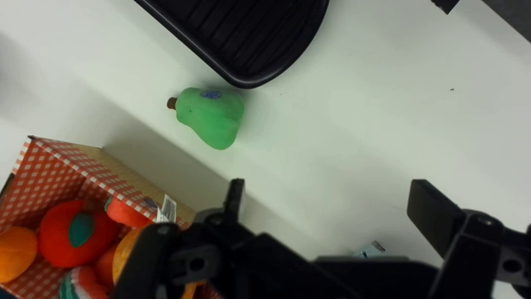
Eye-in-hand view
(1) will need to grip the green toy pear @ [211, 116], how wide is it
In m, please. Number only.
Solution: 0.079
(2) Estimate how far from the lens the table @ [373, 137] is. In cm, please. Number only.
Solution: 37.6
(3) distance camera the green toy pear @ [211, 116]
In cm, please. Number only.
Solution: 32.9
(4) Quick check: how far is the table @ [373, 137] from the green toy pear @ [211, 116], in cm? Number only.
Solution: 19.9
